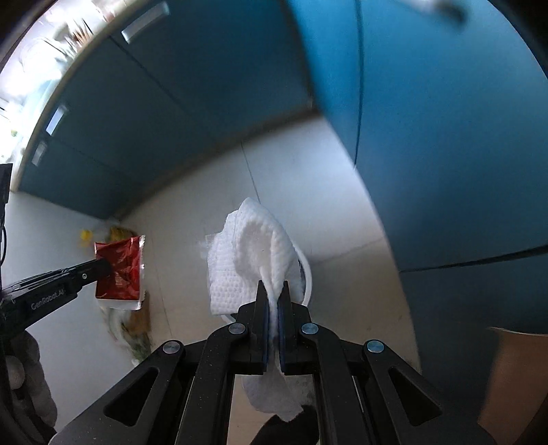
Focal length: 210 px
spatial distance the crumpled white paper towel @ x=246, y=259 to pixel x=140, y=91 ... 65.6 cm
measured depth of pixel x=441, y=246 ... 26.8 cm
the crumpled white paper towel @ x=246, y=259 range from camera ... 12.8 cm
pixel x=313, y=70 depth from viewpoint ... 49.8 cm
